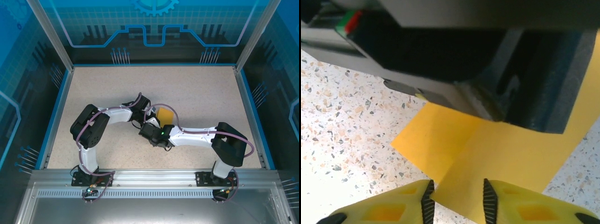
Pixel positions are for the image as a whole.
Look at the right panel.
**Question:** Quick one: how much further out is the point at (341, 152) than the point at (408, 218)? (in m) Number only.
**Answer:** 0.069

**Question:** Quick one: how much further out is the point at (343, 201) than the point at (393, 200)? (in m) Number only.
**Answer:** 0.058

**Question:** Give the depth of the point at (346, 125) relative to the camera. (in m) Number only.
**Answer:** 0.131

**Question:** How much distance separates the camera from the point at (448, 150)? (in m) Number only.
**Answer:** 0.139

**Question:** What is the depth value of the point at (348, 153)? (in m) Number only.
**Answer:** 0.131

